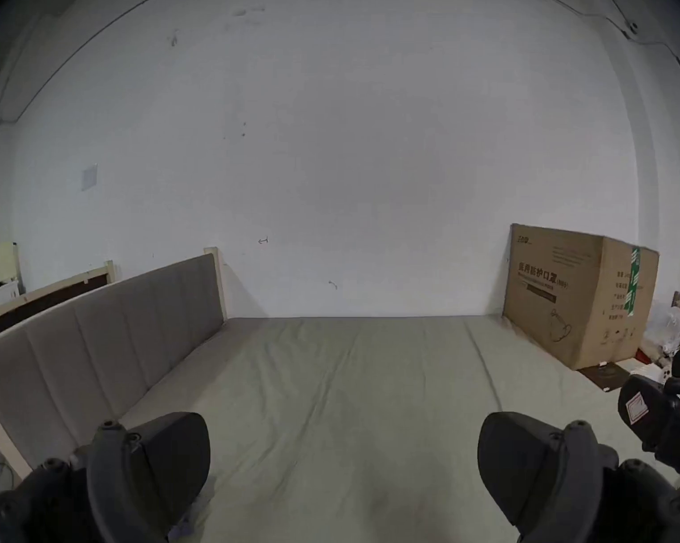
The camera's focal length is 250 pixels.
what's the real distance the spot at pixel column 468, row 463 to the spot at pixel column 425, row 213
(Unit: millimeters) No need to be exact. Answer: 1018
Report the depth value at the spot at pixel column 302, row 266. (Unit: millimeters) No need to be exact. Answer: 1205
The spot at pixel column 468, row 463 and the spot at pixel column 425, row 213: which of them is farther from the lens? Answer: spot at pixel column 425, row 213
